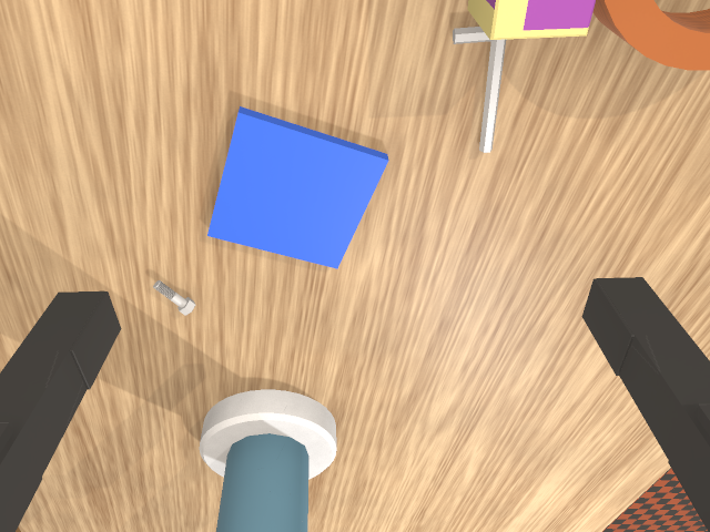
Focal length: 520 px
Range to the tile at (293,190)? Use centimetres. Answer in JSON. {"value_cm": 22.9}
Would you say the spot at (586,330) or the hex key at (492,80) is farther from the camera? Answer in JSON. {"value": "spot at (586,330)"}
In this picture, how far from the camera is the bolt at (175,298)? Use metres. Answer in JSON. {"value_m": 0.268}
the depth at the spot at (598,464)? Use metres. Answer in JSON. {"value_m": 0.416}
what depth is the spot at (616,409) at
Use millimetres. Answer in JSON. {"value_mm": 365}
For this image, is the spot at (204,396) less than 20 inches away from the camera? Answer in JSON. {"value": true}
